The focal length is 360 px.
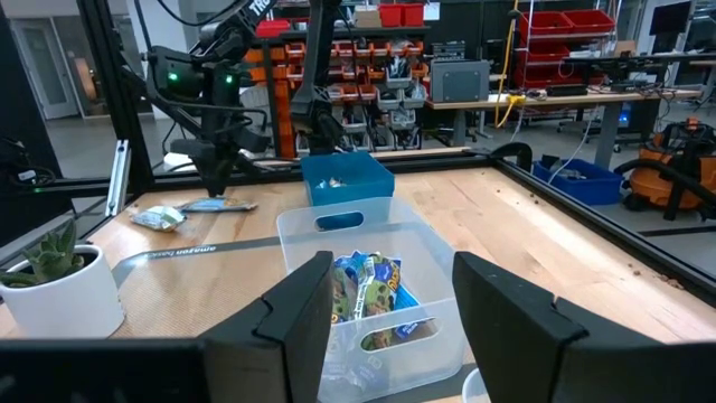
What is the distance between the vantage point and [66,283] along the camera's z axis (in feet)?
0.978

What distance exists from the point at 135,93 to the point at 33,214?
2.622 m

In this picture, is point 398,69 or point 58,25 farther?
point 58,25

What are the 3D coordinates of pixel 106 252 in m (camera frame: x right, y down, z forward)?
(-0.341, 0.068, 0.487)

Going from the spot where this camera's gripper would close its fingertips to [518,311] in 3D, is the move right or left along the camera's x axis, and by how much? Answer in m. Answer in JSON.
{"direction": "right", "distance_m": 0.021}

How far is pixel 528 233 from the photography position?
489mm

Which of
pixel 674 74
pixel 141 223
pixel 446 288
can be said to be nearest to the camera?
pixel 446 288

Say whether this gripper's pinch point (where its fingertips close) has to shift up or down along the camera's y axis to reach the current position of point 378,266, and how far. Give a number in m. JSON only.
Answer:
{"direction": "down", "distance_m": 0.041}

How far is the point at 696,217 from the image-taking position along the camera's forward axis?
2185mm

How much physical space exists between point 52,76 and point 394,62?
4172 millimetres

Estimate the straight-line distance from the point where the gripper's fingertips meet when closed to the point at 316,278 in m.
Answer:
0.032

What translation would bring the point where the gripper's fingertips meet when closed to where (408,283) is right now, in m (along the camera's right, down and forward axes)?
(0.044, 0.070, 0.287)

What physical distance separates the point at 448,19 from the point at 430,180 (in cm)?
335.1

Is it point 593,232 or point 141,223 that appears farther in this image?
point 141,223

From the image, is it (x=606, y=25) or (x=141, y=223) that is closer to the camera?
(x=141, y=223)

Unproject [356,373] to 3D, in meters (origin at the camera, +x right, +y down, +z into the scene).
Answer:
(-0.002, 0.121, 0.255)

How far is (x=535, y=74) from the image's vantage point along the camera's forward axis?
3621 millimetres

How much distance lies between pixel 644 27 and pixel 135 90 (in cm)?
477.4

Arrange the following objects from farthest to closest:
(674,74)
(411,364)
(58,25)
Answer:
(58,25), (674,74), (411,364)

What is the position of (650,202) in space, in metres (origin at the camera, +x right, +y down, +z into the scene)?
(1.858, -0.001, 2.287)

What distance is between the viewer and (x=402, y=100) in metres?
2.286

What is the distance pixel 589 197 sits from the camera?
92.67 inches

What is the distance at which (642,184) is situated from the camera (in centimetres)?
228.6

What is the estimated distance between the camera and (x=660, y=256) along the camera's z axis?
0.400m

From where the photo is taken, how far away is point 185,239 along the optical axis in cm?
51.6

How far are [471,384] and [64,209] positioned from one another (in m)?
3.357
